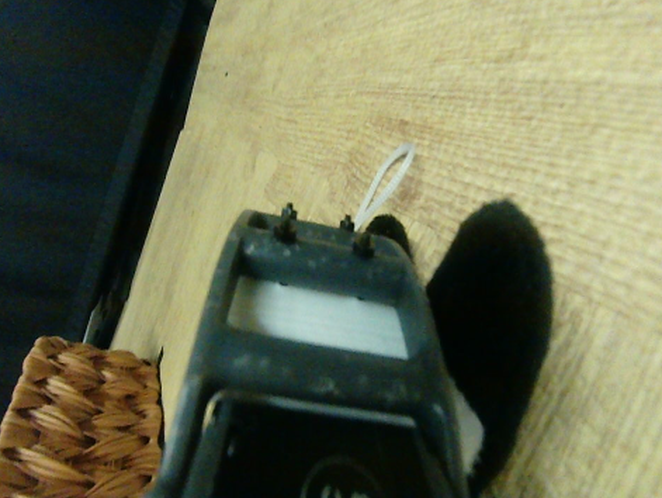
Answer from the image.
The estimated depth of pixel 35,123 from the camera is 468 mm.
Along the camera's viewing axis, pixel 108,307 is 534 mm out.
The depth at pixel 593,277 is 76 mm.
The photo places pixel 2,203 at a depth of 463 mm.
